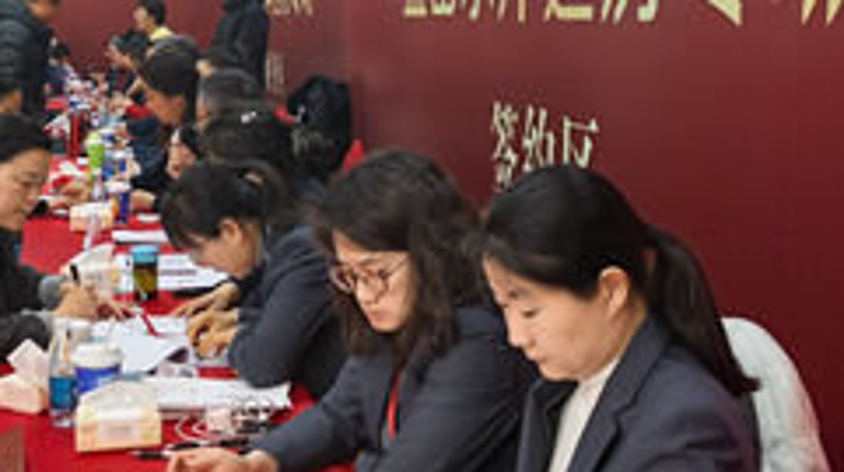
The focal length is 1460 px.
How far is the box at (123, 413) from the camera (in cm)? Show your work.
Endpoints: (73, 417), (162, 417)
Real size ~ 15.2 cm
Apparent size = 162 - 73 = 89 px
Distance = focal length * real size / apparent size = 1460 * 15.2 / 89 = 249.3 cm
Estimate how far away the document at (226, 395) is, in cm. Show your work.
Endpoints: (155, 396), (290, 396)
Real size ~ 26.0 cm
Apparent size = 290 - 155 = 135 px
Distance = focal length * real size / apparent size = 1460 * 26.0 / 135 = 281.2 cm
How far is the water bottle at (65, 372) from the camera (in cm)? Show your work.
Endpoints: (66, 322), (56, 424)
Real size ~ 18.5 cm
Apparent size = sqrt((66 - 56)**2 + (424 - 322)**2) = 102 px
Distance = focal length * real size / apparent size = 1460 * 18.5 / 102 = 264.8 cm
